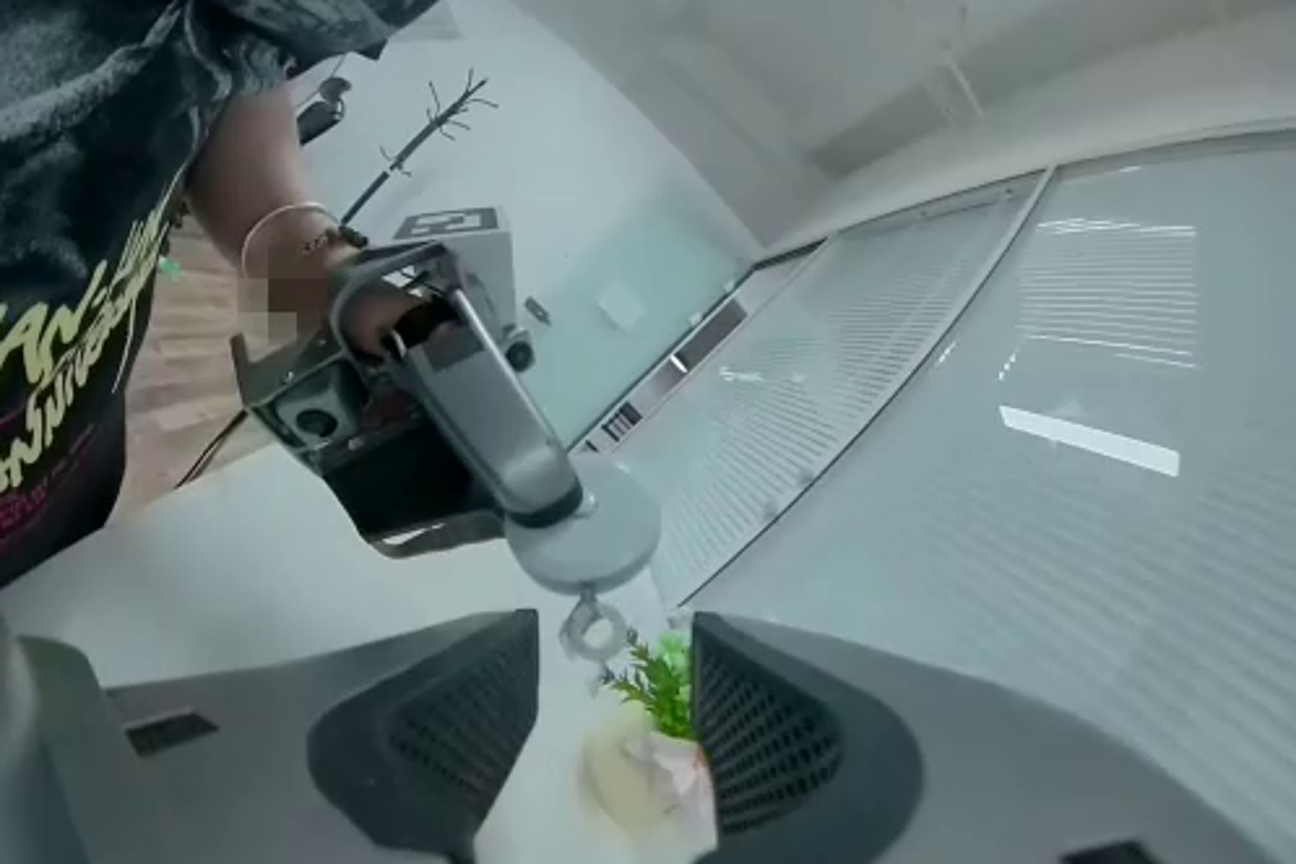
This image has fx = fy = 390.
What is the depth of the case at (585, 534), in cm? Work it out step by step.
True span ≈ 4.6 cm
Opposite edges: (537, 581), (638, 483)
Span in pixels = √((638 - 537)² + (581 - 483)²) = 141 px
Depth = focal length × true span / span in pixels = 390 × 4.6 / 141 = 12.7 cm
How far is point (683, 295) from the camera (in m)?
2.45
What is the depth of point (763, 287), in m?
2.27
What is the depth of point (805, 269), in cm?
158.3
